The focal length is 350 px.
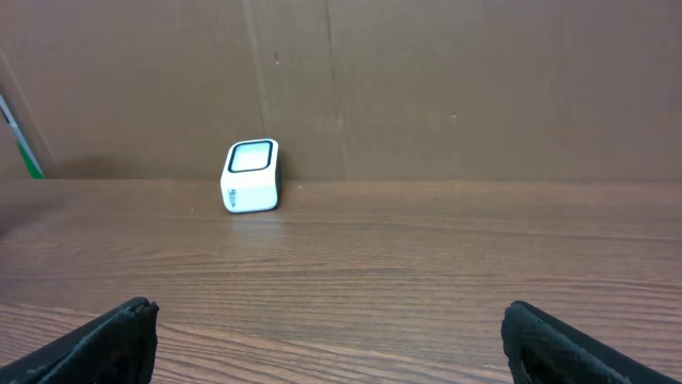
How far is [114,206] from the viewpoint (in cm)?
65.9

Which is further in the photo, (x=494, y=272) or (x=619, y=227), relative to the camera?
(x=619, y=227)

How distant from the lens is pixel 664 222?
43.1 centimetres

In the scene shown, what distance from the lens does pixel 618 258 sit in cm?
38.0

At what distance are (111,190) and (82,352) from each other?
80.3cm

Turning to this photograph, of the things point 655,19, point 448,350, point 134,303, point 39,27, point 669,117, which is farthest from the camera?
point 39,27

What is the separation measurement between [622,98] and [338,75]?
42.5cm

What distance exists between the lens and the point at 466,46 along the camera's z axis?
51.5 cm

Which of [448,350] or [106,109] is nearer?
[448,350]

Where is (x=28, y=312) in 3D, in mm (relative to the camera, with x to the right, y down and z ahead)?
(-360, 141, 399)

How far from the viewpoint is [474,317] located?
1.069ft

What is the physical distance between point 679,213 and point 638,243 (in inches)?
4.21

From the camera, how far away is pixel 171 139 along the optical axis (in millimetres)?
731

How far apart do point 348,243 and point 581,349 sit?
1.310ft

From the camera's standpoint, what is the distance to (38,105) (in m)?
0.79

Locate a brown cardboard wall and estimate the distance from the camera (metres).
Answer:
[426, 85], 0.554 metres

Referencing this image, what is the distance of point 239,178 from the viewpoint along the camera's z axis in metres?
0.56

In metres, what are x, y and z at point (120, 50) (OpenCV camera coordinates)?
(-0.426, -0.274, 0.671)
